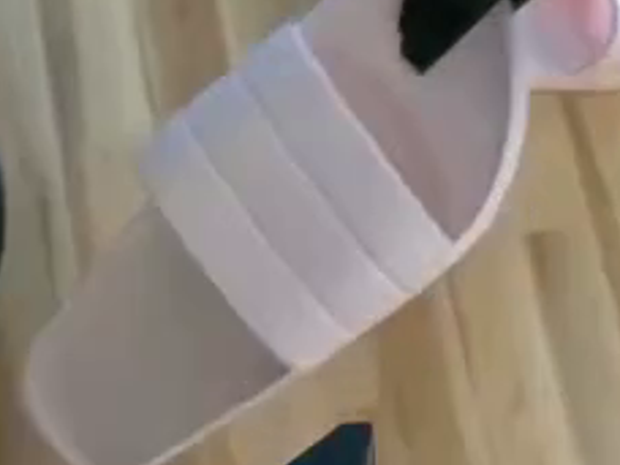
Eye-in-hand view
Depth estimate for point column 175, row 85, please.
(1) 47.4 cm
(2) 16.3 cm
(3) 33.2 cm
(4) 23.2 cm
1

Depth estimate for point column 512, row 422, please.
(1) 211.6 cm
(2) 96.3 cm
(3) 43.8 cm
3

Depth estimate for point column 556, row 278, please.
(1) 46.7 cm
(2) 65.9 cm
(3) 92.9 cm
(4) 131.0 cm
1

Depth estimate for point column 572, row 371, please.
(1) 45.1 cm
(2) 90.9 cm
1

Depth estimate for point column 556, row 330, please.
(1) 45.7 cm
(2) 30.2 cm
1

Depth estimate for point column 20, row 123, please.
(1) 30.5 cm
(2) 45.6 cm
2

